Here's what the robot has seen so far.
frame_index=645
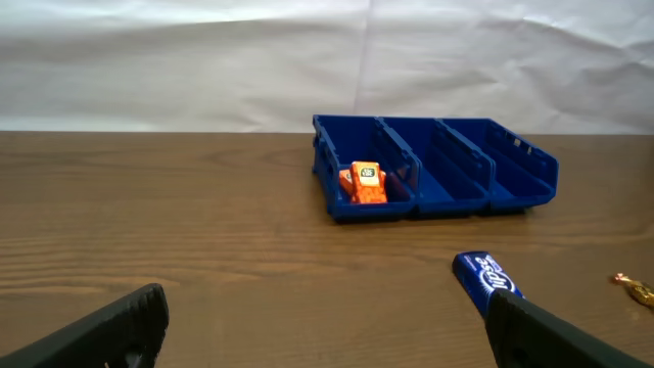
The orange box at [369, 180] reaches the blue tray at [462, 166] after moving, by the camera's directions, 13.4 cm right, 1.9 cm up and 4.2 cm forward.
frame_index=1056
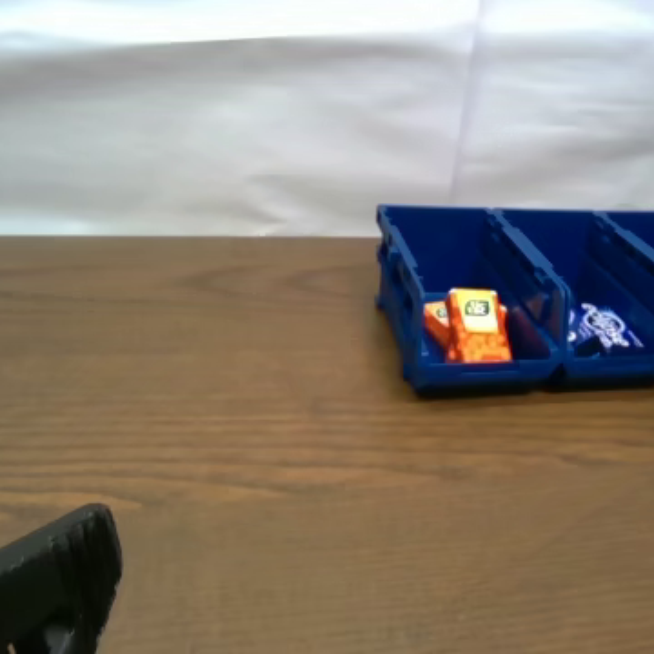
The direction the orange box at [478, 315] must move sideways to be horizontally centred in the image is left.
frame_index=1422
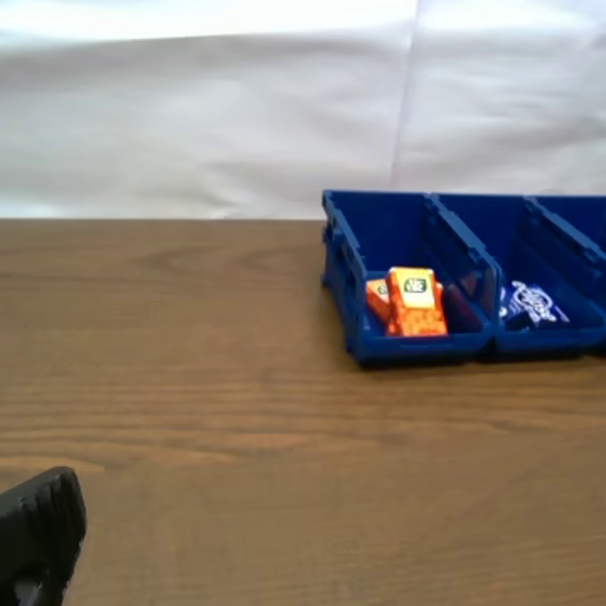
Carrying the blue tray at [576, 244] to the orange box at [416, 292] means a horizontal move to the left in the frame.
